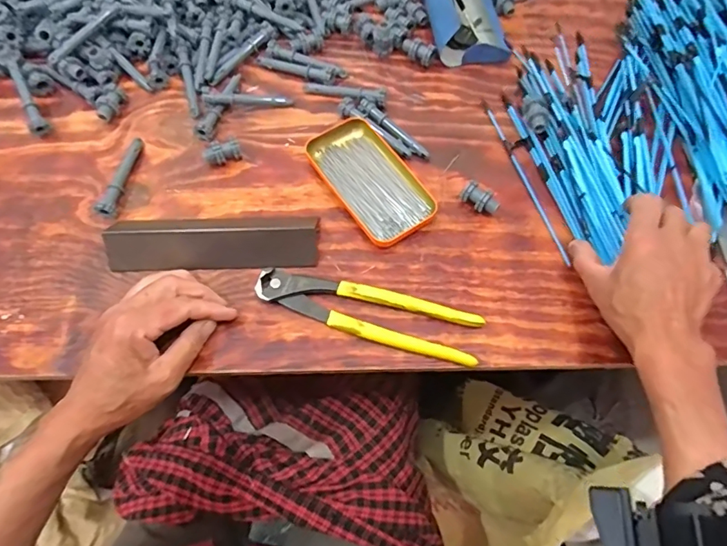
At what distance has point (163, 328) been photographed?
15.35 inches

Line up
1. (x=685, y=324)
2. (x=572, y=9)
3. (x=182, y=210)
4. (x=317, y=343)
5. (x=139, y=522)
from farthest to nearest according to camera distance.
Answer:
(x=572, y=9) > (x=139, y=522) > (x=182, y=210) > (x=317, y=343) > (x=685, y=324)

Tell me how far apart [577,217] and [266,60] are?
0.393m

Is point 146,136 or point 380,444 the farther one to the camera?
point 380,444

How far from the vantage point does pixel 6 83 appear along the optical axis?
56.3 centimetres

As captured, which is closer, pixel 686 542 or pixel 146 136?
pixel 686 542

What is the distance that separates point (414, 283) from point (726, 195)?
0.338 metres

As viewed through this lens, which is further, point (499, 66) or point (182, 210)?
point (499, 66)

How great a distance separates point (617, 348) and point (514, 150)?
23.1 cm

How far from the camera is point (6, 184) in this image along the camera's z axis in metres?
0.514

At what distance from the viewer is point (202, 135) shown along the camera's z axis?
20.60 inches

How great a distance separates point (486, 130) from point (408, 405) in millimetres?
385

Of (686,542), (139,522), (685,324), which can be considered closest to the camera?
(686,542)

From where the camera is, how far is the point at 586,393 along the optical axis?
3.430 feet

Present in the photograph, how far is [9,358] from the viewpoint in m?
0.433

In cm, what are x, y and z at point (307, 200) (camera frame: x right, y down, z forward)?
(-5.7, -7.4, 49.7)

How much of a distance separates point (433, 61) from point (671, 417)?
1.481 ft

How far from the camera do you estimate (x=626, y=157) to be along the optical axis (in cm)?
51.5

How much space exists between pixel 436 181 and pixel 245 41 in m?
0.287

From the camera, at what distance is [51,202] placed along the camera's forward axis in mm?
504

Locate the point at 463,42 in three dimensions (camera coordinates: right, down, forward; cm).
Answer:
(12.4, -28.2, 58.6)

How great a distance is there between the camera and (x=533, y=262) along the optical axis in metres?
0.468

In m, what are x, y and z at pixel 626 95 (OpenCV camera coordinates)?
(0.304, -0.205, 0.544)
